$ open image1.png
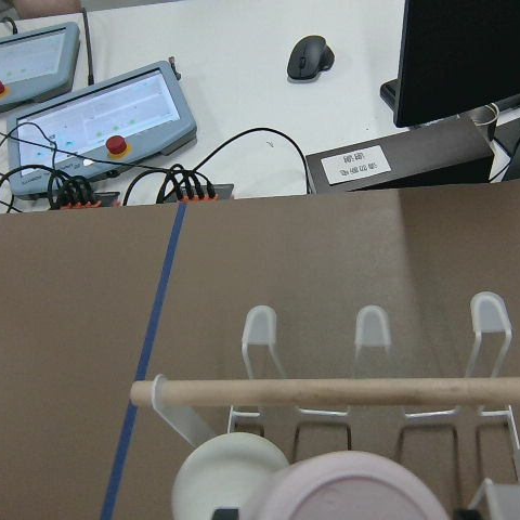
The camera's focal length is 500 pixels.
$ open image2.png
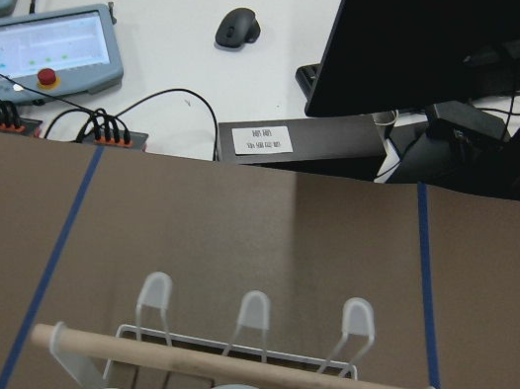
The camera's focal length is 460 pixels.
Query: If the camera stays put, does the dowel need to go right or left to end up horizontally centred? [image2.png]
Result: right
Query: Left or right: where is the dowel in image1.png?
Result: right
